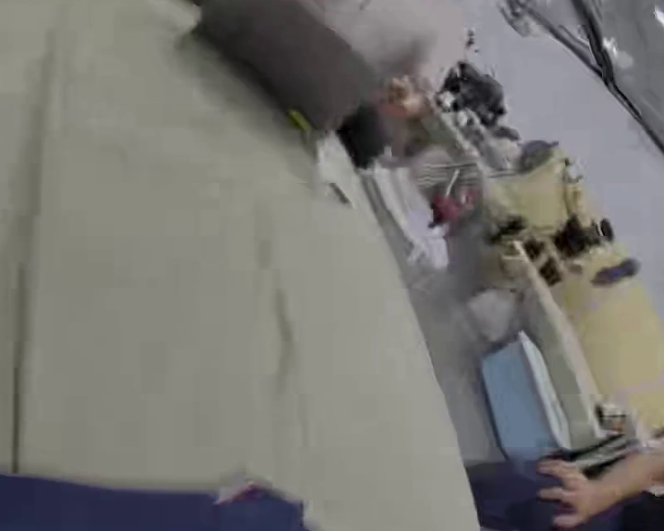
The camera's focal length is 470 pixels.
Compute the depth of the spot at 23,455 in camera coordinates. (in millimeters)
About 186 millimeters.

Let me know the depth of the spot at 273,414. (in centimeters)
About 35.3 centimeters.

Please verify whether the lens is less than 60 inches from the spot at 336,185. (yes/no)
Yes.

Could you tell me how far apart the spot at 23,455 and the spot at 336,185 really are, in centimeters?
About 63.1 centimeters.

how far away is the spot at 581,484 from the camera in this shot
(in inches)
About 32.9 inches.

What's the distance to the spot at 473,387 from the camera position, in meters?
About 2.316 meters.

